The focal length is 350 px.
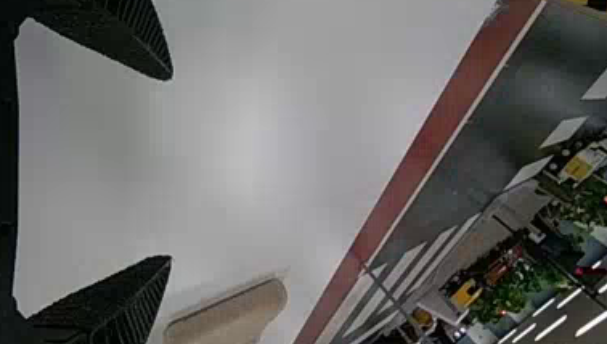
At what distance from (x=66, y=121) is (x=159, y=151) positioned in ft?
0.219

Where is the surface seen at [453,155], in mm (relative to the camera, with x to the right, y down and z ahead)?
(1398, -157, 3196)

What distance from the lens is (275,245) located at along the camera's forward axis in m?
0.479

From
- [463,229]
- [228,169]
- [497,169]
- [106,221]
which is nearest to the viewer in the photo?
[106,221]

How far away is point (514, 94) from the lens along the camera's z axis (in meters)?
3.149

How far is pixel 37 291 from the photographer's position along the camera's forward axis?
11.26 inches

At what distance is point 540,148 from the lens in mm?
5389

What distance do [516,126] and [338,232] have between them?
13.324 ft

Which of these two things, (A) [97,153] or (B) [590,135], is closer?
(A) [97,153]

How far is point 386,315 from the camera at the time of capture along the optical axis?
6.783m

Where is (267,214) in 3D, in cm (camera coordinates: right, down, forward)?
(-4.3, 5.1, 41.7)

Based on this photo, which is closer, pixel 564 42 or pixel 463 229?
pixel 564 42

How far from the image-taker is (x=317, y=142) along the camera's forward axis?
14.98 inches

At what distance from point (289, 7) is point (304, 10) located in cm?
1.4

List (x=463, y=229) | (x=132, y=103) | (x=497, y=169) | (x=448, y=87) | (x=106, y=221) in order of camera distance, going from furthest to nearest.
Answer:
1. (x=463, y=229)
2. (x=497, y=169)
3. (x=448, y=87)
4. (x=106, y=221)
5. (x=132, y=103)

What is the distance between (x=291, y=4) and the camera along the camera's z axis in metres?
0.251

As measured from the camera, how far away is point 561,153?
22.569 feet

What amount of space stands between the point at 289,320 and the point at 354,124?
1.666 ft

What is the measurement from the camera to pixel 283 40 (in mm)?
268

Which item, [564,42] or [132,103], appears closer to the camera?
[132,103]

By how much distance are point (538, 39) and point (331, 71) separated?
3146mm

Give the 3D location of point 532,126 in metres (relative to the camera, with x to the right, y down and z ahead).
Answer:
(2.848, -0.569, 4.229)

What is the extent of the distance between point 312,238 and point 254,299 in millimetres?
123
